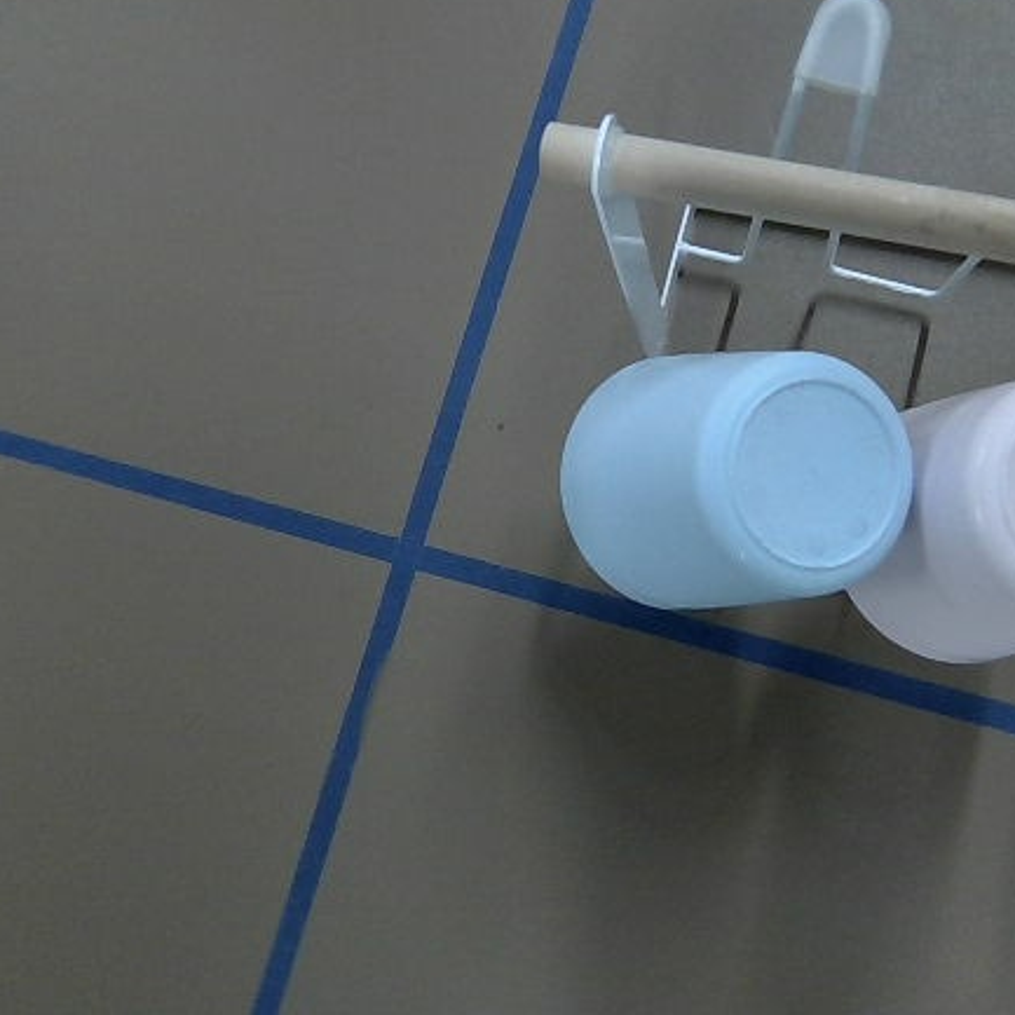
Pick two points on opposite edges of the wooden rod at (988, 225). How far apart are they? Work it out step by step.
Physical size ~ 1.2 cm
Opposite edges: (983, 255), (993, 198)
Size in the image = sqrt((993 - 983)**2 + (255 - 198)**2) = 58 px
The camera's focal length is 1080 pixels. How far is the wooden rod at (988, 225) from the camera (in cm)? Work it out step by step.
Distance from the camera = focal length * physical size / size in the image = 1080 * 1.2 / 58 = 22.3 cm
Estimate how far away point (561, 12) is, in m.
0.45
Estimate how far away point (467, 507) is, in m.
0.42
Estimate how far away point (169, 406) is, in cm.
44.0
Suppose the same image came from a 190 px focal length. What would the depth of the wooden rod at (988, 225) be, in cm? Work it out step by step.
Distance from the camera = focal length * physical size / size in the image = 190 * 1.2 / 58 = 3.9 cm
